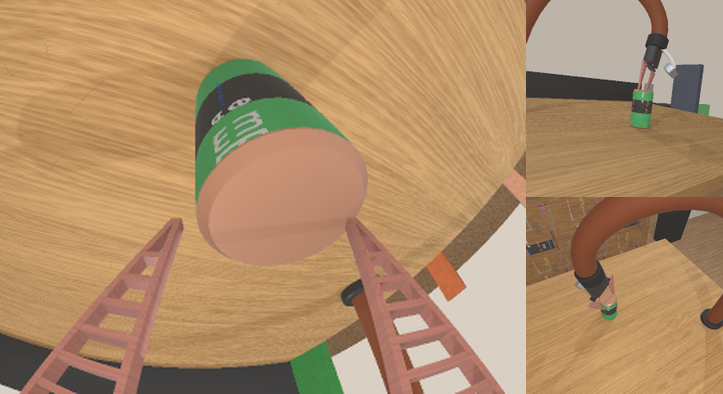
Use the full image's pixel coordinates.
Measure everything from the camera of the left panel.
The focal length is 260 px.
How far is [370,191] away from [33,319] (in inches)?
25.54

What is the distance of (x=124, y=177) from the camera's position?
19.8 centimetres

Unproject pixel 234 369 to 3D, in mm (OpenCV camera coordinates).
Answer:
(-92, 572, 712)

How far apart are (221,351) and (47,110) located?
62.8 cm

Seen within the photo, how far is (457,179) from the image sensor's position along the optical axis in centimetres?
31.1

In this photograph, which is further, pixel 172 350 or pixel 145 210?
pixel 172 350

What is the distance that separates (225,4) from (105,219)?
21.7 centimetres

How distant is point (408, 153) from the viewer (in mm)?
253

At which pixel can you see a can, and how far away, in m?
(270, 168), 0.074 m

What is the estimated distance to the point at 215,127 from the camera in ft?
0.300

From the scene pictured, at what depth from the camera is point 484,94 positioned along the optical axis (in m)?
0.217

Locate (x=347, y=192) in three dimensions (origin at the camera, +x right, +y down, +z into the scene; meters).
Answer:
(0.030, -0.002, 0.088)

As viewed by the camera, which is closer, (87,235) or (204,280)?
(87,235)

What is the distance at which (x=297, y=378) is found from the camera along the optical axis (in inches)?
60.34

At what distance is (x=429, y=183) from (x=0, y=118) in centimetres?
48.1

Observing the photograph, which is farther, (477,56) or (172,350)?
(172,350)

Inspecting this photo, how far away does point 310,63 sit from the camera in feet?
0.558

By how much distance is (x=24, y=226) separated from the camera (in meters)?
0.198
